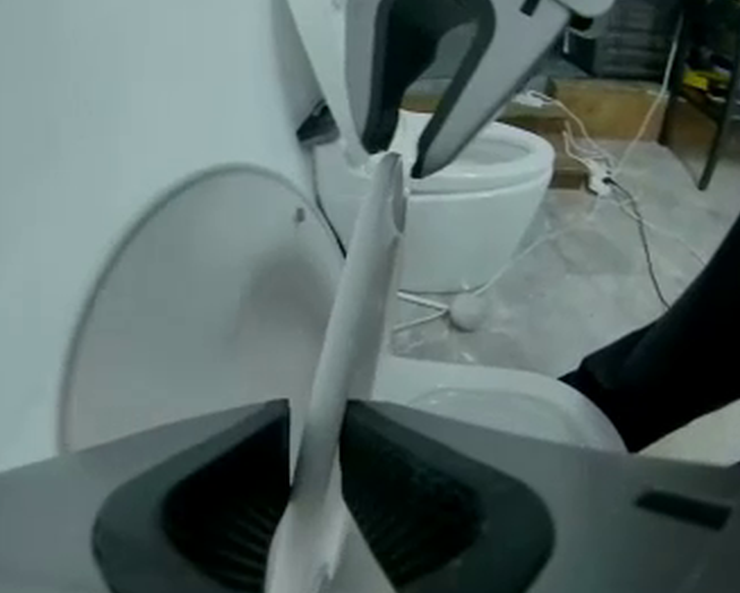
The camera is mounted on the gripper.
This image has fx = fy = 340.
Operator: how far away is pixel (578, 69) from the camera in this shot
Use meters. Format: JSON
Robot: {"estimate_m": 1.486}
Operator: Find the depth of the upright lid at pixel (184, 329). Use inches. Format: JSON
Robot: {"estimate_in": 7.3}
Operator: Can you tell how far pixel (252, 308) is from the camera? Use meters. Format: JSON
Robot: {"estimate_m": 0.254}
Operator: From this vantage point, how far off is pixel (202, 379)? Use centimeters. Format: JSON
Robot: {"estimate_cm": 20.5}
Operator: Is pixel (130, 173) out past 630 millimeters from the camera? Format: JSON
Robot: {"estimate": false}
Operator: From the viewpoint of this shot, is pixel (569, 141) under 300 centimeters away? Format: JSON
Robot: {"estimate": true}
